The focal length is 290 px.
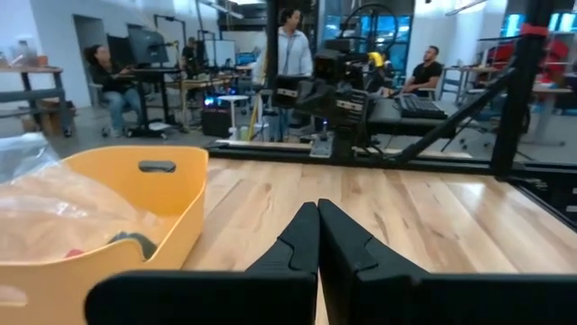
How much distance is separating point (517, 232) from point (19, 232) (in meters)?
0.634

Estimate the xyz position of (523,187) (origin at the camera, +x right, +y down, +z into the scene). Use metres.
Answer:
(0.500, 0.047, 0.621)

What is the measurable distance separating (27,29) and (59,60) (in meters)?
0.490

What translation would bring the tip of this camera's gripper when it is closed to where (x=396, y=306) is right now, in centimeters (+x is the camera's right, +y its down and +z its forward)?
(0.6, 0.3, -6.5)

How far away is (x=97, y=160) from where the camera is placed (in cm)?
42.5

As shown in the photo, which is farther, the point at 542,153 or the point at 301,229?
the point at 542,153

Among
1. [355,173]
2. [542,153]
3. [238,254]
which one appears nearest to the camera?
[238,254]

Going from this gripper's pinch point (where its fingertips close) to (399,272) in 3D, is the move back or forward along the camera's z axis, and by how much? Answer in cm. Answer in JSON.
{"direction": "back", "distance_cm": 5.2}

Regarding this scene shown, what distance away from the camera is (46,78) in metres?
4.071

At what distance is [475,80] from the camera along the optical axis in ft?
14.191

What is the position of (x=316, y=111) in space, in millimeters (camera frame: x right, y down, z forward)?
(46, -96, 524)

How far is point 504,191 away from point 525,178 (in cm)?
13.9

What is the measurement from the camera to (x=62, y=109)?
412.7cm

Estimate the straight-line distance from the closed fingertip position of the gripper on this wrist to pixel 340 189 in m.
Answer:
0.506

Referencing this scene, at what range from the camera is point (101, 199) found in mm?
342

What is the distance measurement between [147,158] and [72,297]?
268mm

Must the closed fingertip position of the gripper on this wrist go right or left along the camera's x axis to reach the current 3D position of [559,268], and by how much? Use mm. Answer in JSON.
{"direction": "right", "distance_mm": 338}

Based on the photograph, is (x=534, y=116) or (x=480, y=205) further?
(x=534, y=116)

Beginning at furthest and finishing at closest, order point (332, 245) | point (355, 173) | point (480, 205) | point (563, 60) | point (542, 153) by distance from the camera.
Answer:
point (563, 60) → point (542, 153) → point (355, 173) → point (480, 205) → point (332, 245)

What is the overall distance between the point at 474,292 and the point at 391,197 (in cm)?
56.5

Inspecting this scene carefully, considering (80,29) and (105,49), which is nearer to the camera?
(105,49)

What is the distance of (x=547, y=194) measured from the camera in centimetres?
68.2

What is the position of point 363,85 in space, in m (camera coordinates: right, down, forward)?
(0.143, -0.158, 0.575)

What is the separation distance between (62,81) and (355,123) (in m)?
5.151

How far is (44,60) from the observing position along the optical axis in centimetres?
386.5

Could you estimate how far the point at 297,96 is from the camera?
1.745 feet

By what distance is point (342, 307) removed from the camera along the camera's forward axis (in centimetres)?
7.2
